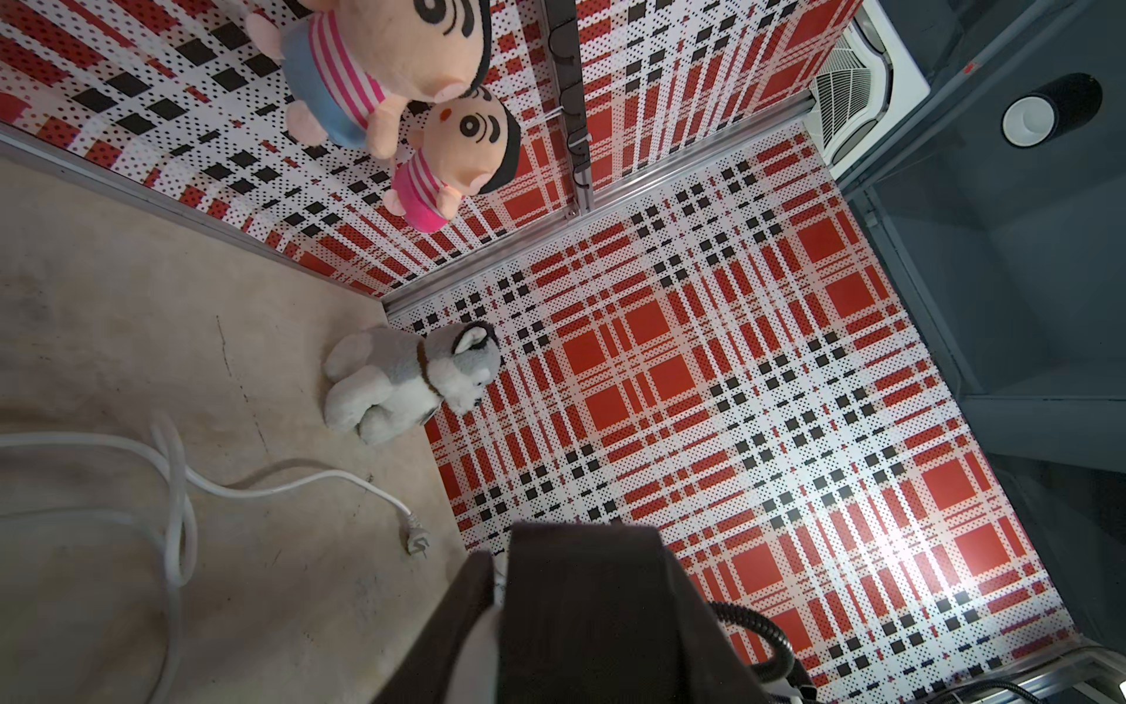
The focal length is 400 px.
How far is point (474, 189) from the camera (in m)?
0.457
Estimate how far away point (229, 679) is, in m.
0.303
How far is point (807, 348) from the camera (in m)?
0.767
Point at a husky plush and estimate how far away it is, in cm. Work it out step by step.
Pixel: (393, 372)
Edges: (331, 388), (494, 378)
Span in pixels = sqrt((494 - 331)^2 + (388 - 378)^2) = 163 px
Actual span ≈ 21.3 cm
Distance = focal length * actual span / span in pixels = 400 * 21.3 / 163 = 52.3 cm
